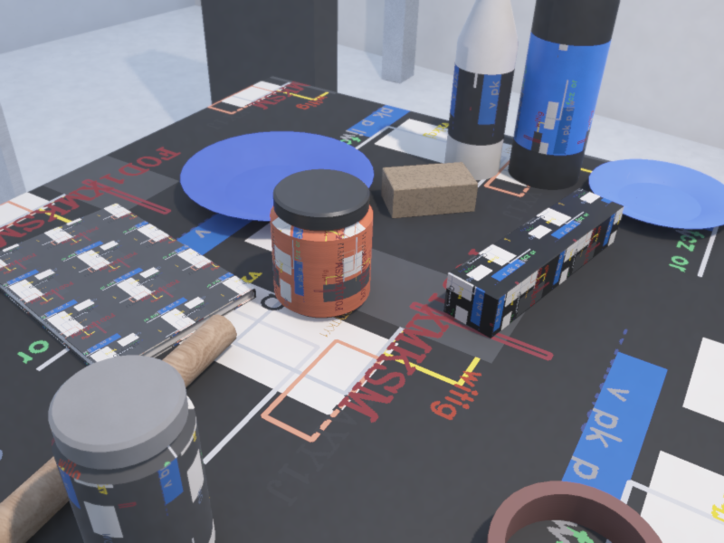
Distance from the box at 428,189 to the plate at 661,193? Don't use digits.
Answer: Twenty-five centimetres.
i need the depth for the plate at 661,193
Don't use digits.
Answer: Seventy-one centimetres.
Give me the range from the camera to the box at 428,189. Don't use digits.
Answer: Sixty-five centimetres.
How far is point 202,185 from where the picture was taken? Don't use digits.
Answer: Sixty-eight centimetres.
How much farther than point 109,401 is point 649,333 from the camera? Don't use digits.
Answer: Twenty-three centimetres.
Of the two, point 487,132 and point 419,513, which one is farther back?
Answer: Point 487,132.
